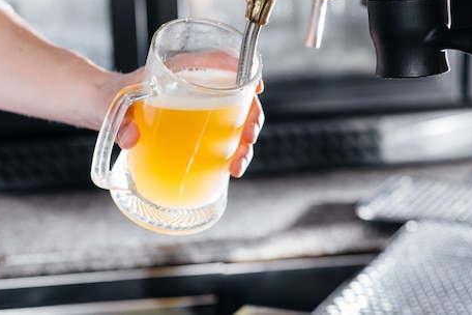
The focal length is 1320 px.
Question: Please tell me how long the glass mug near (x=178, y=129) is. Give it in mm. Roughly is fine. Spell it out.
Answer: One hundred seventy-eight millimetres

